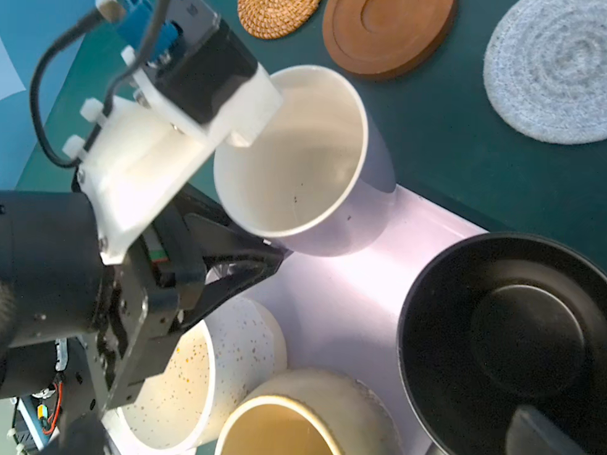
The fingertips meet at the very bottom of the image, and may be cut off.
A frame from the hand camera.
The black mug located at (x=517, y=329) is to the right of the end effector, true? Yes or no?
yes
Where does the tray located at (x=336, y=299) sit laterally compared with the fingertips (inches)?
1.3 in right
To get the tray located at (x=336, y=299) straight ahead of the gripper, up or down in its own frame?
down
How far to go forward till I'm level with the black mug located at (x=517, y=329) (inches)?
4.8 in
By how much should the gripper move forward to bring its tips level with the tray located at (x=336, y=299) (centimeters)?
18.3 cm
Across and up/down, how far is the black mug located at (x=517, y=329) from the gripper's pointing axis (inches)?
5.2 in right, 3.4 in down
